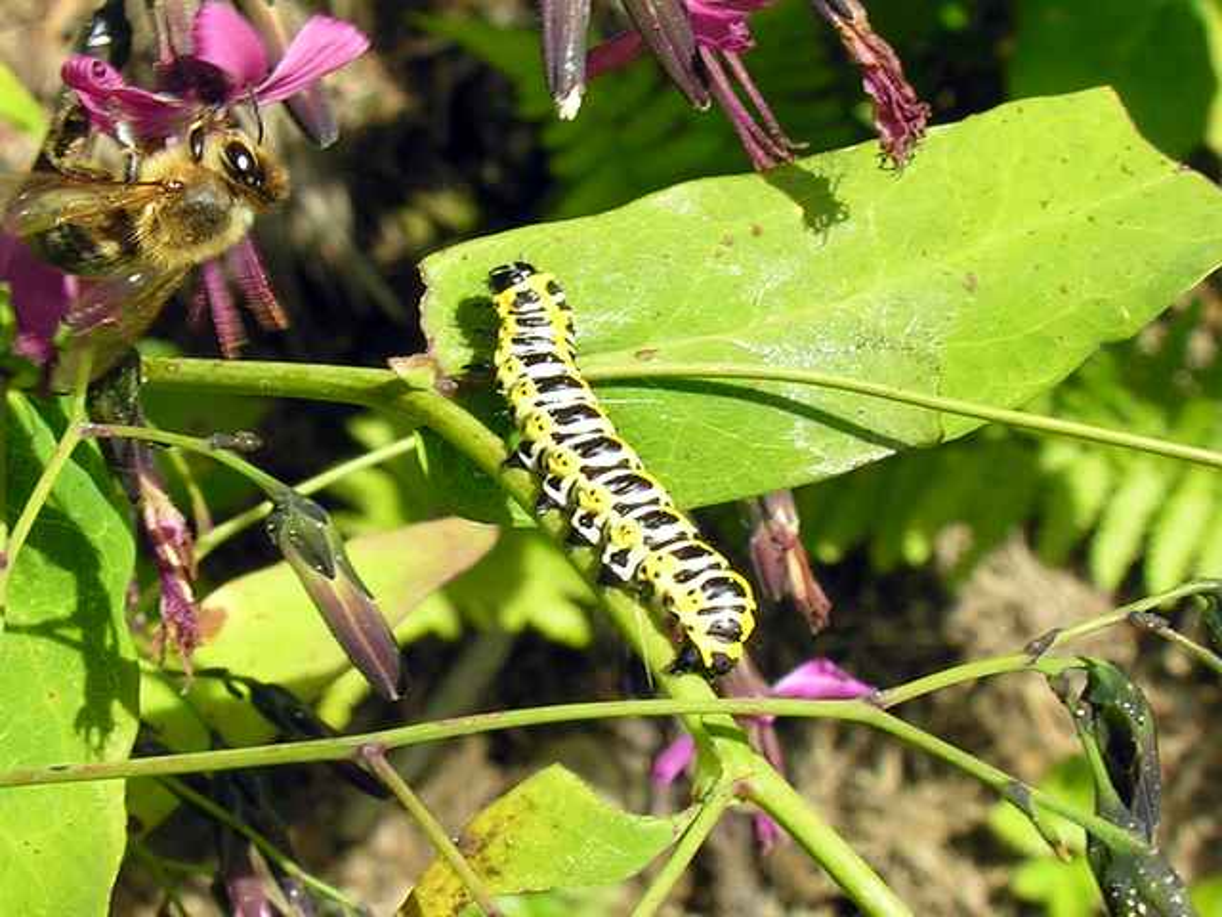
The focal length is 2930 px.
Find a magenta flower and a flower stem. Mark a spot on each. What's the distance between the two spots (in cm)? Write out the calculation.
Magenta flower: pixel (762, 726), depth ≈ 20.3 cm
Flower stem: pixel (304, 491), depth ≈ 20.1 cm
Difference in the image plane ≈ 3.5 cm
Depth difference = 20.3 - 20.1 = 0.2 cm
Straight-line distance = √(difference in the image plane² + depth difference²) = √(3.5² + 0.2²) = 3.5 cm
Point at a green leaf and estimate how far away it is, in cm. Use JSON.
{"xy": [298, 633], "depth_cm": 21.3}
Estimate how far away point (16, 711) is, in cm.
17.8
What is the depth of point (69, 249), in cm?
17.5
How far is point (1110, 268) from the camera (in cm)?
19.2
